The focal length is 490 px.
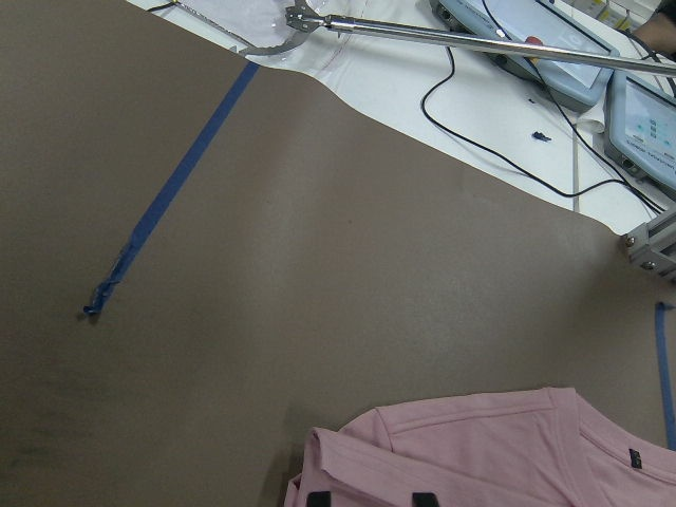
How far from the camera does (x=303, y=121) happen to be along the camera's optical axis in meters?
0.398

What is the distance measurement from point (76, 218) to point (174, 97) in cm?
12.5

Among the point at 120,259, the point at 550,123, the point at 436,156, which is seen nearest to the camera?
the point at 120,259

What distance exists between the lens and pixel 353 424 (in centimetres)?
28.5

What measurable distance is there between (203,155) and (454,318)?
0.697 ft

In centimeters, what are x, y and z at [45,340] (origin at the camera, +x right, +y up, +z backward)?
(-15.3, -4.4, -25.6)

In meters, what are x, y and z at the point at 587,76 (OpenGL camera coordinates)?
(0.378, 0.273, -0.744)

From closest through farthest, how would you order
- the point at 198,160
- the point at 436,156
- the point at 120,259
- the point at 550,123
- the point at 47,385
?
the point at 47,385, the point at 120,259, the point at 198,160, the point at 436,156, the point at 550,123

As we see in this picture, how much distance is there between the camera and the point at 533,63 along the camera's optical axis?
2.355 ft

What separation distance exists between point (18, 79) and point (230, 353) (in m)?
0.238

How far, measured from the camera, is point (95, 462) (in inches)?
9.28

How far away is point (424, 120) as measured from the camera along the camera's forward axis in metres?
0.620

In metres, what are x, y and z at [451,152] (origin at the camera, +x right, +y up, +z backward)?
(0.140, 0.128, -0.608)

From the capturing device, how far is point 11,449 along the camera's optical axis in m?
0.227

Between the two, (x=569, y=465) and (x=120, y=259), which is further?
(x=569, y=465)

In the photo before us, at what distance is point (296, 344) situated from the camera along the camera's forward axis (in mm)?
300

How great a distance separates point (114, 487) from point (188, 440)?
1.52 inches

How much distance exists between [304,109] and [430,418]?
10.20 inches

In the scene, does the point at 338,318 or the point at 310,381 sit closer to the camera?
the point at 310,381

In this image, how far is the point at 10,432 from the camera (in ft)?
0.756

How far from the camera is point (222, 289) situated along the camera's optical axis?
11.90 inches

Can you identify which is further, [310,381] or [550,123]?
[550,123]

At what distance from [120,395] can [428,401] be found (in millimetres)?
179
